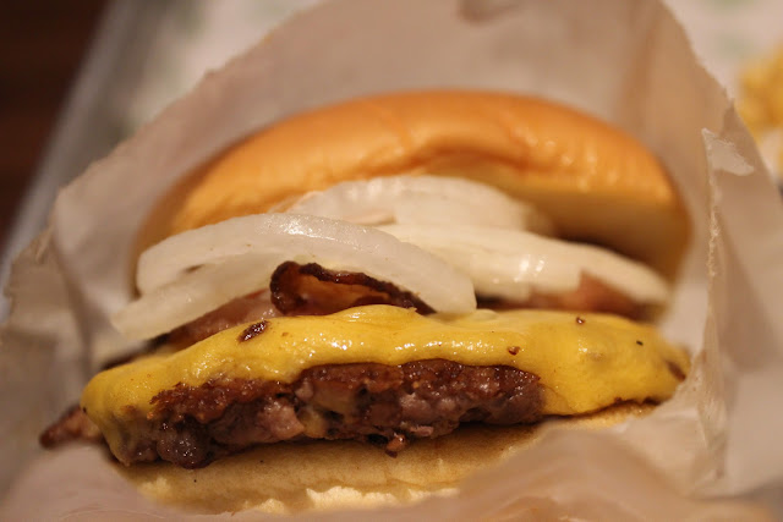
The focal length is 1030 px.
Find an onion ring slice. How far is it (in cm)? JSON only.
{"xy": [299, 248], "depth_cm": 18.6}
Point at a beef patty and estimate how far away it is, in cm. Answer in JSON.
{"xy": [329, 407], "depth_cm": 17.7}
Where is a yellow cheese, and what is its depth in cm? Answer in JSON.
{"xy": [410, 335], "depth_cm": 17.8}
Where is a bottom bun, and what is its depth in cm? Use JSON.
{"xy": [345, 470], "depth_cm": 18.6}
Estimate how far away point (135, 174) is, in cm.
22.1
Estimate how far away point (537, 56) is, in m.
0.28
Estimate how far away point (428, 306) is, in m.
0.19
